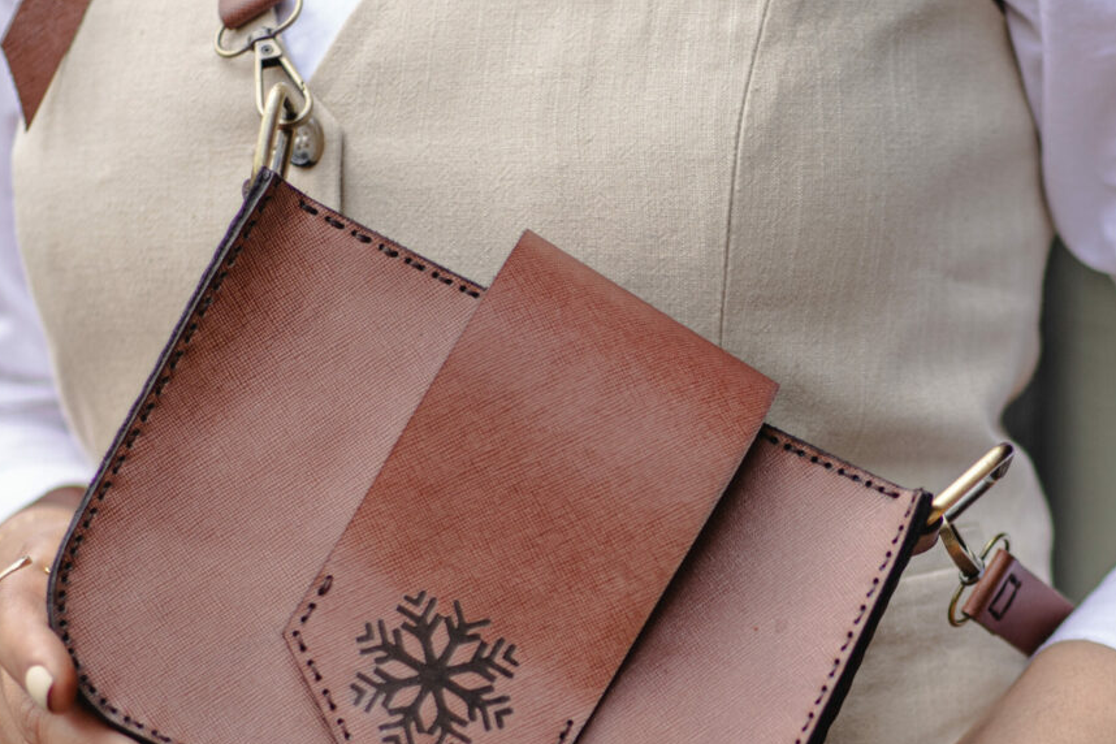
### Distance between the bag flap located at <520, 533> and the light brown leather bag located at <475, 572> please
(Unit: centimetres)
1.7

